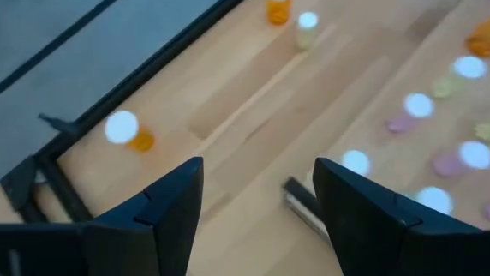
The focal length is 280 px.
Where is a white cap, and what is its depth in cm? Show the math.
Pixel: (122, 123)
Edge pixels: (105, 127), (138, 127)
Size in pixels = 138 - 105 = 33 px
True size ≈ 4.6 cm
Depth = focal length × true size / size in pixels = 280 × 4.6 / 33 = 39.0 cm
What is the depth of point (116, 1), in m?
1.682
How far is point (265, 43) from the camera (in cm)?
46.0
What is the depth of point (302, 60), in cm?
44.0
